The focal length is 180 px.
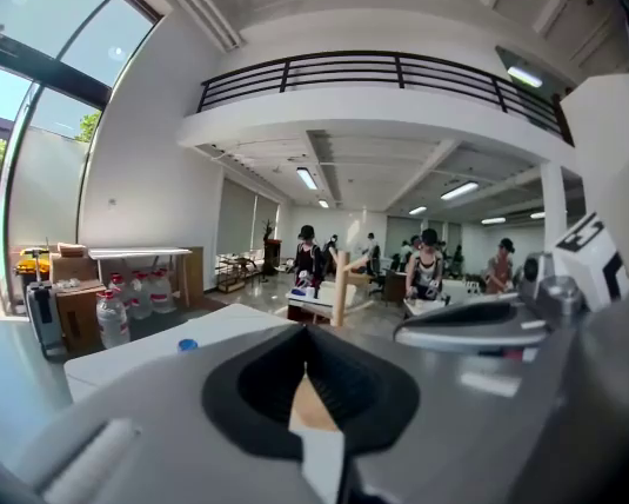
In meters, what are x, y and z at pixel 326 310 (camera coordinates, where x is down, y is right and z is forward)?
(0.589, 0.121, 1.761)

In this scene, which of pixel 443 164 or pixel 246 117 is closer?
pixel 246 117

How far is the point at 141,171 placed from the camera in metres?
1.629

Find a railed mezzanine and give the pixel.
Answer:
(390, 72)

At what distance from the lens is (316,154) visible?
8.634 feet

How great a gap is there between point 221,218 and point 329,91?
10.808ft

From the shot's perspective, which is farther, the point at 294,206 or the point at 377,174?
the point at 294,206

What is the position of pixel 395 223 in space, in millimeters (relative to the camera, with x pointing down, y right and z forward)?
(-827, 2418, 5004)

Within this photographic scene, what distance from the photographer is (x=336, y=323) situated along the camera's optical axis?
0.317m

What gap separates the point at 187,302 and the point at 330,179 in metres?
3.970

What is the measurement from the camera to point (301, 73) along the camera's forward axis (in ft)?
5.727

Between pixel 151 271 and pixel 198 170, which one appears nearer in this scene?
pixel 151 271

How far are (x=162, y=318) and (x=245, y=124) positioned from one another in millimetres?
2618

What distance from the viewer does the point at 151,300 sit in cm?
159.6

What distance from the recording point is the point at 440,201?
4.363m

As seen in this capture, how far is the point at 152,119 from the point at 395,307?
5618 millimetres

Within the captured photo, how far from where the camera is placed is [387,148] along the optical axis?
2.478 m

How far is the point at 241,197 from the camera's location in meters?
4.276
